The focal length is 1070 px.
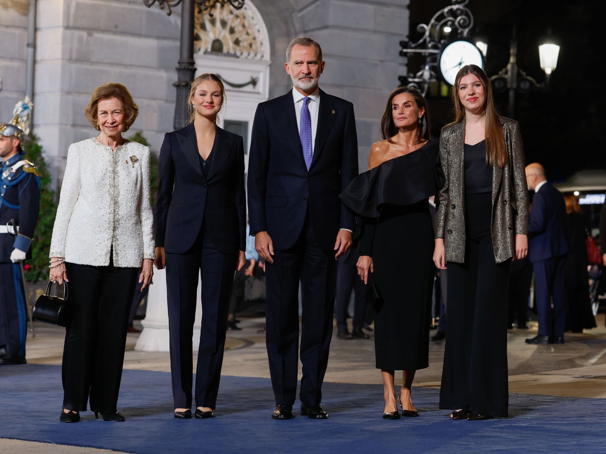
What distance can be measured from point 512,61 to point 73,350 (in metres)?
13.9

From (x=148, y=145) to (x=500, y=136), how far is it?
1013 centimetres

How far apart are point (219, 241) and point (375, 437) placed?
1.58 metres

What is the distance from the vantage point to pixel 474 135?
6.50 meters

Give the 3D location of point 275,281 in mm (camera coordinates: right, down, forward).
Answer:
(-164, 325, 6446)

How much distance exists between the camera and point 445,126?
6.63 meters

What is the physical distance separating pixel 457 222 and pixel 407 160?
1.58 ft

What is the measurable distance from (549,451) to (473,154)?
6.51ft

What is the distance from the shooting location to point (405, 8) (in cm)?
1836

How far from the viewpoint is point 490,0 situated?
35.2 m

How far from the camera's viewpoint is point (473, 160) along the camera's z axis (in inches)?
253

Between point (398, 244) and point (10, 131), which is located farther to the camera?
point (10, 131)

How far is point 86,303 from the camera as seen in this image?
6.26m

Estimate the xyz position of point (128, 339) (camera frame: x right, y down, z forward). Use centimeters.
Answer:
(-195, 126, 1203)

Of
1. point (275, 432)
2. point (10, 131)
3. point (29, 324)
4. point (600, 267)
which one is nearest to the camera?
point (275, 432)

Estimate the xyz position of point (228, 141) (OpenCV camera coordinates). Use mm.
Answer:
(-457, -523, 6563)

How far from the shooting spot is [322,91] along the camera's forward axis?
21.7 feet

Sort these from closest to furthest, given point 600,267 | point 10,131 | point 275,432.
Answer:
point 275,432 < point 10,131 < point 600,267

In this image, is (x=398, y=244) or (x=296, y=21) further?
(x=296, y=21)

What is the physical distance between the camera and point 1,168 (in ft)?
32.1

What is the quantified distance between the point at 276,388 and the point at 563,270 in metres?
7.47

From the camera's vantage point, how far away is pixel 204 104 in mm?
6450

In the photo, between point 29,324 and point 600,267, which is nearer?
point 29,324
